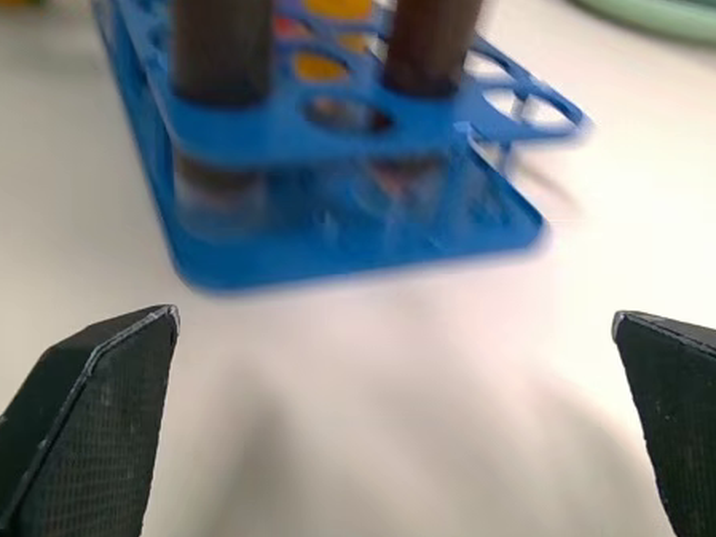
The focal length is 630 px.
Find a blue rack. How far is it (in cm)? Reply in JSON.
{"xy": [334, 223], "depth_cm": 19.6}
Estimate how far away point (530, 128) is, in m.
0.185
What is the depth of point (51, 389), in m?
0.068
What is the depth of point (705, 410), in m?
0.077
